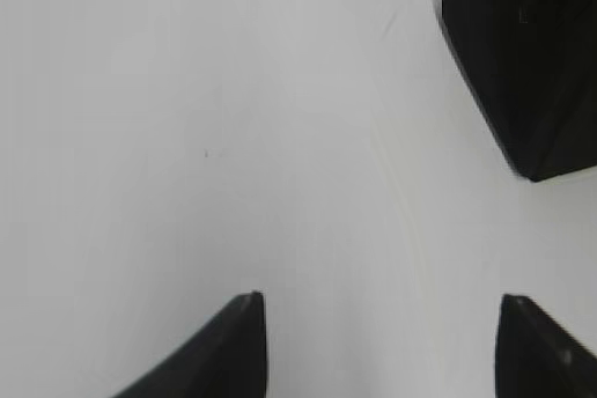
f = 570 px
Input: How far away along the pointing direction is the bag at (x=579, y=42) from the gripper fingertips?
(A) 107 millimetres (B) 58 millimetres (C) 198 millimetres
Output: C
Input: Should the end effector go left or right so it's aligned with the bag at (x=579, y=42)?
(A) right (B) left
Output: A
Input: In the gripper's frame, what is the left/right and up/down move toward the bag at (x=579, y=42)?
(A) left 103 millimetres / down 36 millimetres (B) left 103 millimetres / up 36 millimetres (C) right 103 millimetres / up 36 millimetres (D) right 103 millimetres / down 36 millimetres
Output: C
